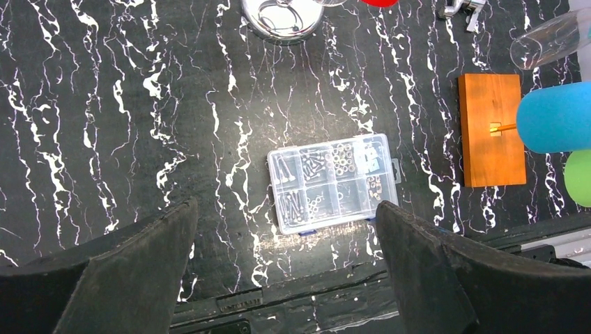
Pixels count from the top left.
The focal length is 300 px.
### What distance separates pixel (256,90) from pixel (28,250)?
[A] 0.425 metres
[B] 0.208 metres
A

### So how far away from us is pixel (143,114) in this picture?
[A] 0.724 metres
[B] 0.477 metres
B

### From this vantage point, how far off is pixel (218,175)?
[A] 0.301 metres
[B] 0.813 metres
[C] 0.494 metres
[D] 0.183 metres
C

